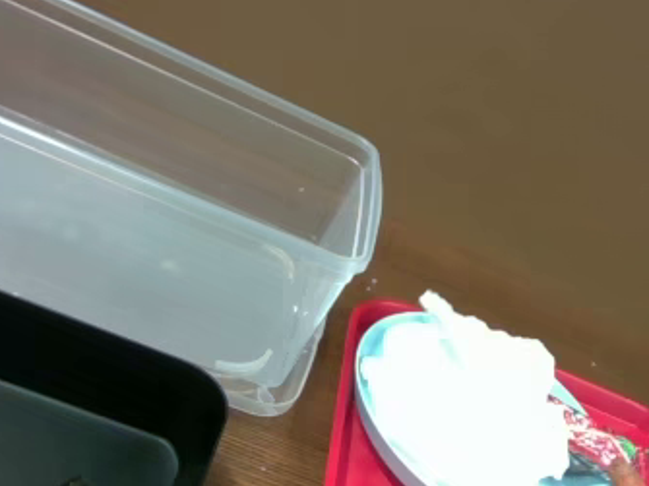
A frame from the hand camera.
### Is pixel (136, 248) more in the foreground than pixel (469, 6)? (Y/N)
Y

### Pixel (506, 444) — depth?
Around 35 cm.

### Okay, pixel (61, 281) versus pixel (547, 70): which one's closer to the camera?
Going with pixel (61, 281).

